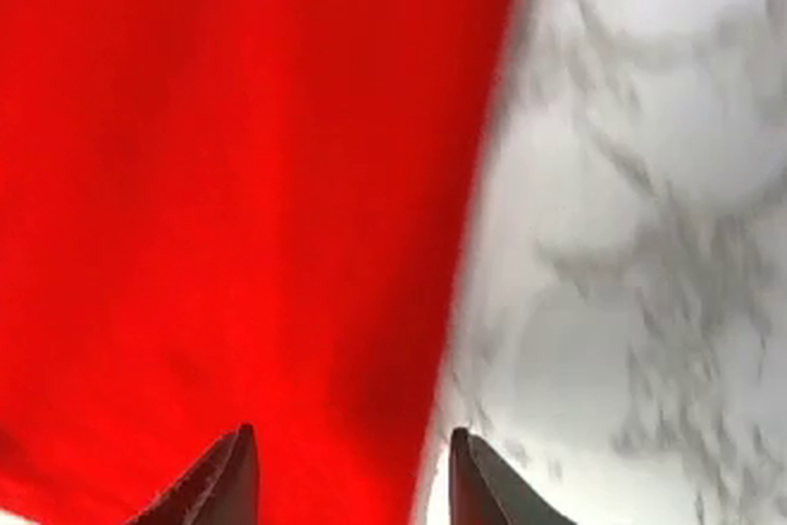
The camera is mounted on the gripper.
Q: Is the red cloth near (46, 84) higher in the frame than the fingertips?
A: Yes.
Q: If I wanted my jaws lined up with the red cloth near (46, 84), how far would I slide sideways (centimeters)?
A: For the fingers to line up with the red cloth near (46, 84), the hand should shift 5.4 cm to the left.
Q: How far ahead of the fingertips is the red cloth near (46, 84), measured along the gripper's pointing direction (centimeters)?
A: The fingertips would draw level with the red cloth near (46, 84) after a forward move of 6.0 cm.
